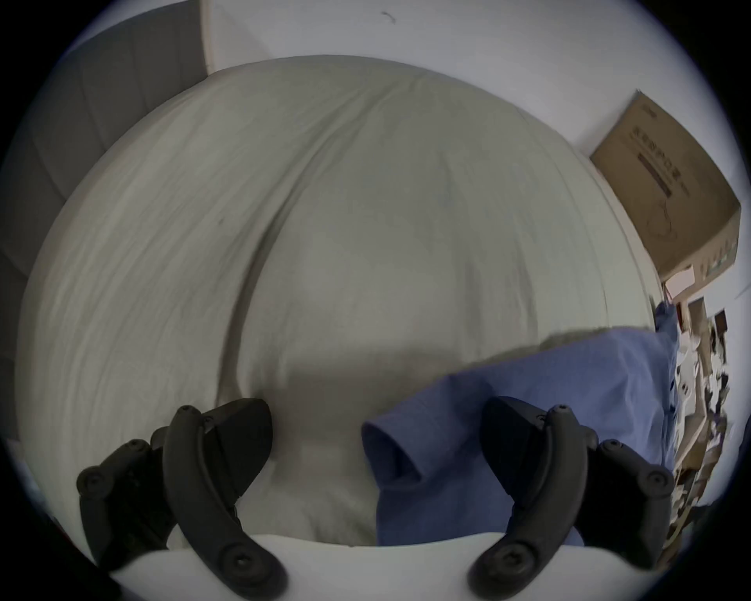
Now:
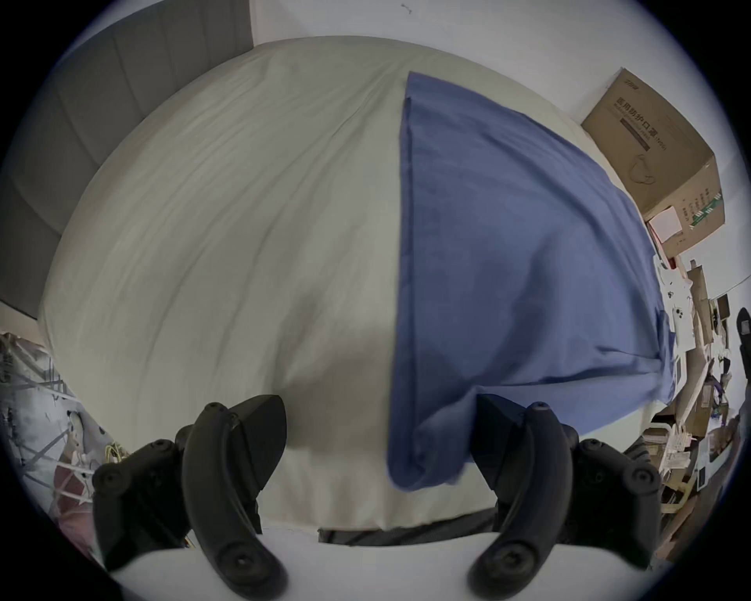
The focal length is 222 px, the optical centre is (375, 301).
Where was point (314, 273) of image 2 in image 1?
moved
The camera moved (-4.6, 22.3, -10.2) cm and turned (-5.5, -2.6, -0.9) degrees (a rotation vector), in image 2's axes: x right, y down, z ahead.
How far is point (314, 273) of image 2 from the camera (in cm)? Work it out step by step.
Match in image 1: it moved, so can't triangulate
Depth by eye ≈ 12.1 cm
